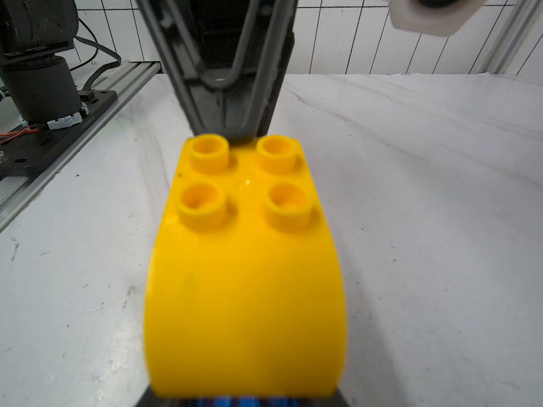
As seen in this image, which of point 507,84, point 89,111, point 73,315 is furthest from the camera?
point 507,84

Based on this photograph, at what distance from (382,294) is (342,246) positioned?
0.035 m

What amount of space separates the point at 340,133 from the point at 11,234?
318mm

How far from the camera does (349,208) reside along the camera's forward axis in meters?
0.203

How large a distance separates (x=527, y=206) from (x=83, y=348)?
1.063ft

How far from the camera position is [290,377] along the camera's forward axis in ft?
0.141

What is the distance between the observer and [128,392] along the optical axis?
99mm

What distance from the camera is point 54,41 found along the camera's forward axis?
8.31 inches

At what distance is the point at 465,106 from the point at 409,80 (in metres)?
0.127

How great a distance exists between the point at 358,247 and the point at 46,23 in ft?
1.068

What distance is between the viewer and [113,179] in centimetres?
20.2

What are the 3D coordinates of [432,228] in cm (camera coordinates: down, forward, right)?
(1.7, 19.5, 11.5)

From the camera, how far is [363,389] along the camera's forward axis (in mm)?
115

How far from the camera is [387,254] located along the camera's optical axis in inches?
6.77

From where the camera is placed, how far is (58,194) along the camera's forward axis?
0.591 feet

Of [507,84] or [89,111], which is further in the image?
[507,84]

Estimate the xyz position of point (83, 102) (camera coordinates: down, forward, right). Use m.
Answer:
(-0.131, 0.305, -0.262)

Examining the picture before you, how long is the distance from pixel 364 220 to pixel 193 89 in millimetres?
161

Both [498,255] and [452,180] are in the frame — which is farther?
[452,180]

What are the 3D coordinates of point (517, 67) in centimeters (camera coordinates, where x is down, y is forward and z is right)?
(-25.2, 54.7, 48.0)

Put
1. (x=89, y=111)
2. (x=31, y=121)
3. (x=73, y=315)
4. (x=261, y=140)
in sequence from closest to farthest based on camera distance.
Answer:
1. (x=261, y=140)
2. (x=73, y=315)
3. (x=31, y=121)
4. (x=89, y=111)

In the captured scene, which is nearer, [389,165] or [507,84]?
[389,165]

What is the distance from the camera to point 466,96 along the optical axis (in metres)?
0.430
